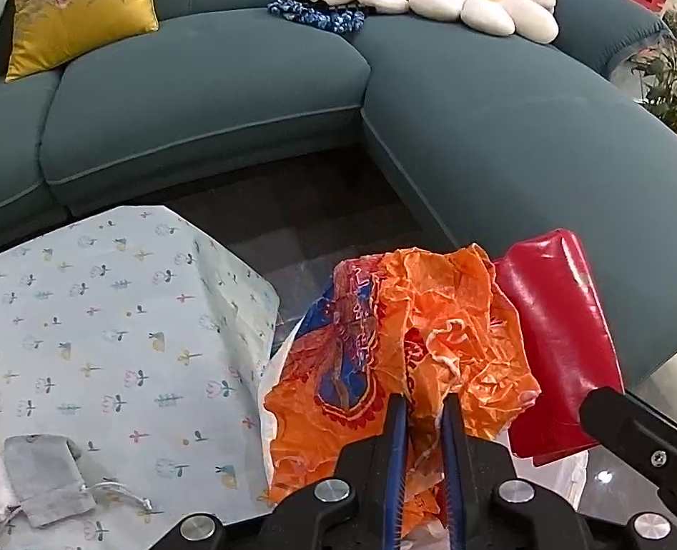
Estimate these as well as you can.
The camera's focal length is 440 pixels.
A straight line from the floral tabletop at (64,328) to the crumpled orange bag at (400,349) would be 37.9 cm long.
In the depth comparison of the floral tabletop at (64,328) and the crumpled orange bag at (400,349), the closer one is the crumpled orange bag.
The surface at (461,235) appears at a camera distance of 65.4 cm.
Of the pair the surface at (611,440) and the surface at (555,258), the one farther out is the surface at (555,258).
